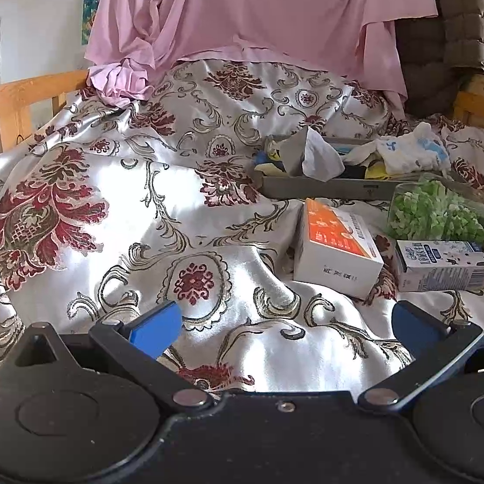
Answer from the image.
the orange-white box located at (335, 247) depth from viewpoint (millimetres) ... 300
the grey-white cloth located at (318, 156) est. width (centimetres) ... 7.9
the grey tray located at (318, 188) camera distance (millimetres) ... 497
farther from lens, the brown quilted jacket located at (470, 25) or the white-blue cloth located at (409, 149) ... brown quilted jacket
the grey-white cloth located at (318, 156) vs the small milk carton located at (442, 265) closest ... small milk carton
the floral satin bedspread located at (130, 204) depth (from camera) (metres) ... 0.337
